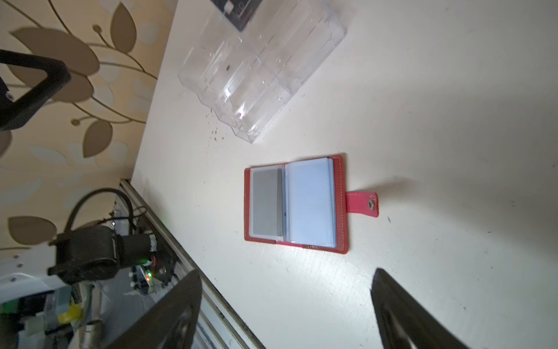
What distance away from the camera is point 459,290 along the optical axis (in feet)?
0.53

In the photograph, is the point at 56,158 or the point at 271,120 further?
the point at 56,158

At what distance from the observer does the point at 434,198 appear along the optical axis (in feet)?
0.58

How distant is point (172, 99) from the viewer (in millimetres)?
482

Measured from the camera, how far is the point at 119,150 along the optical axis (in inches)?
24.84

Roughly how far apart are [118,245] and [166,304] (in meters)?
0.45

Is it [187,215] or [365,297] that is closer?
[365,297]

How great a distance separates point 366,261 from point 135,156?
0.76m

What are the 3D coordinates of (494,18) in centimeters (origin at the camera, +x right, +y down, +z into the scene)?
(18.4, -12.4, 16.9)

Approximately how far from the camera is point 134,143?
65.5 centimetres

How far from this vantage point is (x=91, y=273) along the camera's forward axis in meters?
0.35

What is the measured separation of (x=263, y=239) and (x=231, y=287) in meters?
0.10

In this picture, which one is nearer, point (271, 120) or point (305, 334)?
point (305, 334)

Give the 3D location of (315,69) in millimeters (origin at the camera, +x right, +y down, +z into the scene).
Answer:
(43, -127, 262)

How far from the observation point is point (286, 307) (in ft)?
0.81

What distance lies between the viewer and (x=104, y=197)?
64.1cm

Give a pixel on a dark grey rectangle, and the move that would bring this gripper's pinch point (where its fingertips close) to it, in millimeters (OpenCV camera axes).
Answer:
(267, 203), offset (-22, -9, 179)

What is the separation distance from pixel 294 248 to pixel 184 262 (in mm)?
269
